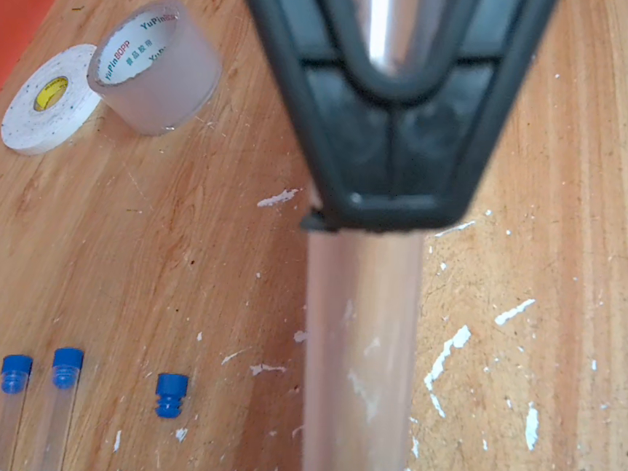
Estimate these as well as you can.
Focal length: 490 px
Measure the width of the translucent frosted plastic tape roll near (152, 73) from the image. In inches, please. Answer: 3.4 in
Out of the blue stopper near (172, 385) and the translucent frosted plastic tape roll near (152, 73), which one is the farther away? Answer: the translucent frosted plastic tape roll
